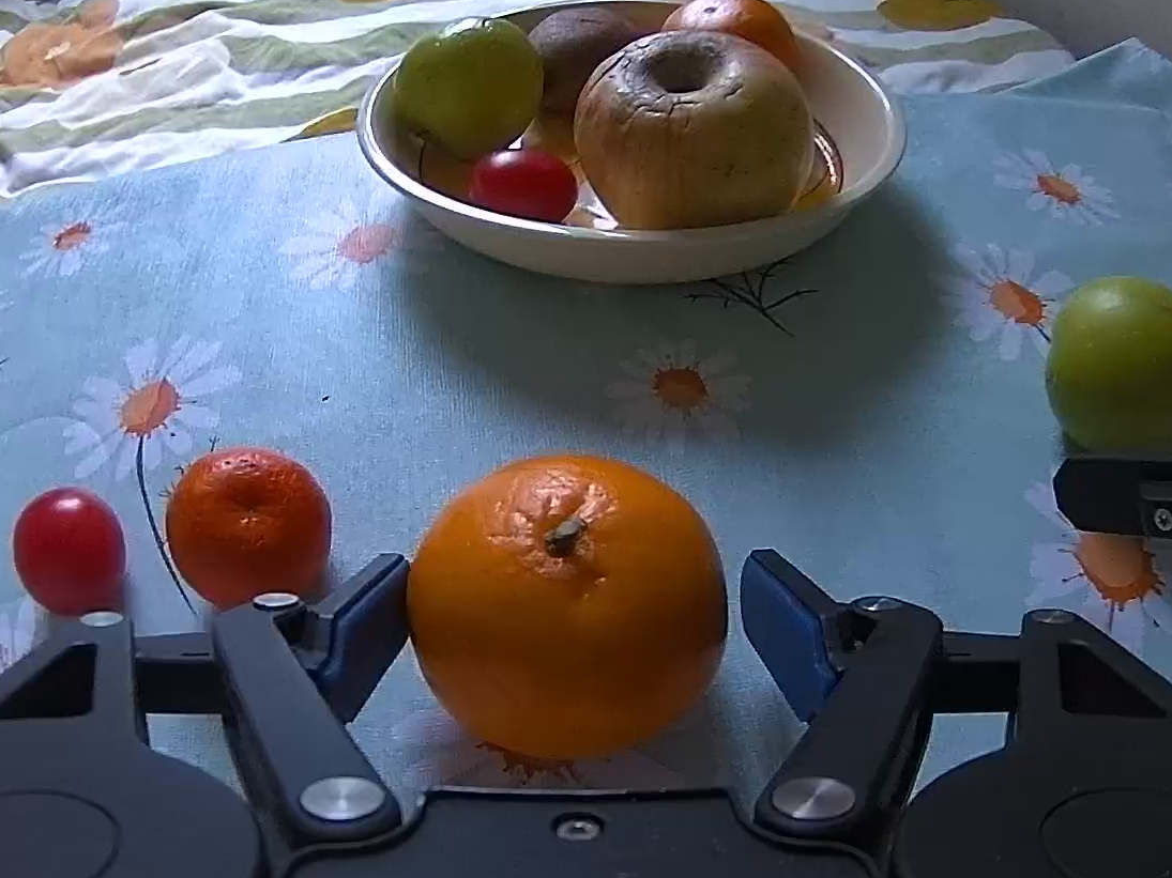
(1) If this photo were flipped left-to-right, on which side would the white bowl near x=849, y=103 appear, left or right? Return JSON.
Solution: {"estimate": "left"}
(2) The white bowl near x=849, y=103 would linger in the frame longest under a pan in which direction, right or left? Return JSON.
Solution: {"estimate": "right"}
